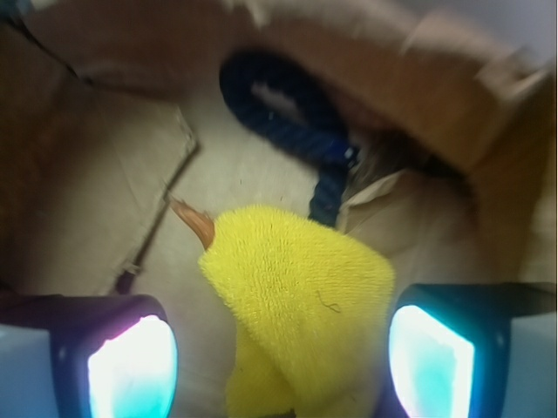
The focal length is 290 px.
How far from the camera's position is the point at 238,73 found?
17.5cm

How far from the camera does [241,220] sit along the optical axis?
155 millimetres

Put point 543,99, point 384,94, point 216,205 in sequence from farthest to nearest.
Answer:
point 216,205, point 384,94, point 543,99

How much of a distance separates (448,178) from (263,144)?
12.0cm

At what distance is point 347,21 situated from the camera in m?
0.095

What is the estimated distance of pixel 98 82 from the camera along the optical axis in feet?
0.682

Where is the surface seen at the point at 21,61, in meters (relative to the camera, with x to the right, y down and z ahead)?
(-0.147, -0.092, 0.156)

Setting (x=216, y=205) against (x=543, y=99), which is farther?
(x=216, y=205)

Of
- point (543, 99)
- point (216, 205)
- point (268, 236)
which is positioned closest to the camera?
point (543, 99)

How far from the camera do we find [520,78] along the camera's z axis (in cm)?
6.3

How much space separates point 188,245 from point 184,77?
0.117 meters

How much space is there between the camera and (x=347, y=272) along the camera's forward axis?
147 mm

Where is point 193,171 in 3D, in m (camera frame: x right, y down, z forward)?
(-0.050, -0.030, 0.200)

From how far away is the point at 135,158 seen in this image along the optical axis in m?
0.202

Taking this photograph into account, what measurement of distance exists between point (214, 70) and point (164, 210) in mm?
98

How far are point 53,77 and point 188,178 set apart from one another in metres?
0.115

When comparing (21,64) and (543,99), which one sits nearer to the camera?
(543,99)

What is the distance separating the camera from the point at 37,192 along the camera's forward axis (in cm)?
20.0

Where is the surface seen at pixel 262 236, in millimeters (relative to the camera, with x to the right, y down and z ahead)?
(-1, 12, 153)

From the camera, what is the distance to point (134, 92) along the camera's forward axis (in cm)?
21.1

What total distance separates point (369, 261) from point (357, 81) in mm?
89

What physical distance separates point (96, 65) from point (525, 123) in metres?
0.233

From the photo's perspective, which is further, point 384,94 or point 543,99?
point 384,94
